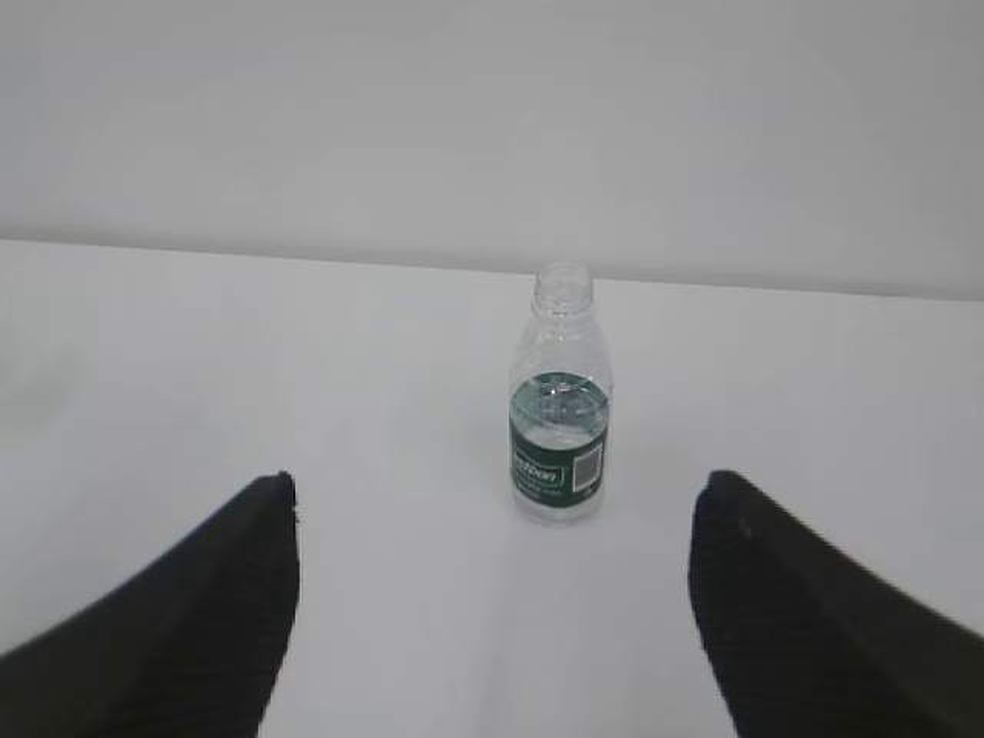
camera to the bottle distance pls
about 15.6 inches
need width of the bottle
about 2.2 inches
